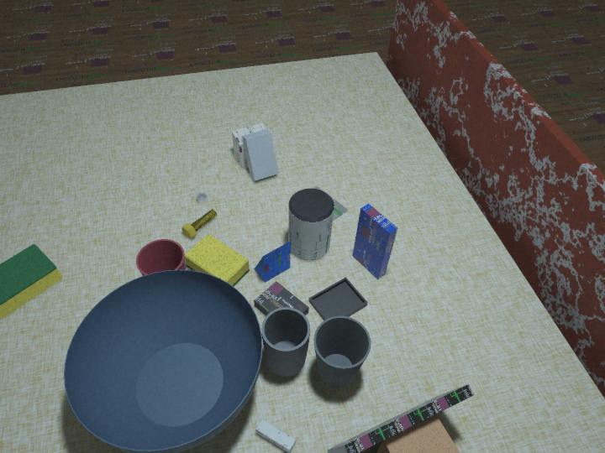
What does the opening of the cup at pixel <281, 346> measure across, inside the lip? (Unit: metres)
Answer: 0.059
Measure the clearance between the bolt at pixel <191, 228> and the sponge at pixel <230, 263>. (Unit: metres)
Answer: 0.029
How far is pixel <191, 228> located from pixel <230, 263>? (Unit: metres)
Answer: 0.112
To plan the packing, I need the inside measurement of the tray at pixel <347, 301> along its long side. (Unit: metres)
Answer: 0.069
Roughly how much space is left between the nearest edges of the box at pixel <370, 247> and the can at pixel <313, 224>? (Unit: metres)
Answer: 0.042
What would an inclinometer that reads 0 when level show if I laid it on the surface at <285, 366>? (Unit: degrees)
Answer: 87
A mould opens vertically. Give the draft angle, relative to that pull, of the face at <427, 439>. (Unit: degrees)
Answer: 90
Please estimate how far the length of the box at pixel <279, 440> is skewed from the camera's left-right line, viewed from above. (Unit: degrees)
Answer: 30
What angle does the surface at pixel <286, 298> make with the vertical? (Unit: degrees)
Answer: 90
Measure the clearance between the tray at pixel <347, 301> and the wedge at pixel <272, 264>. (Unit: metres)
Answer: 0.072
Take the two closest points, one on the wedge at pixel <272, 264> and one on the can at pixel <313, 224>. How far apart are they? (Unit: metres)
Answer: 0.020
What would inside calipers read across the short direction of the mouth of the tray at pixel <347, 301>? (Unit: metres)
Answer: 0.053
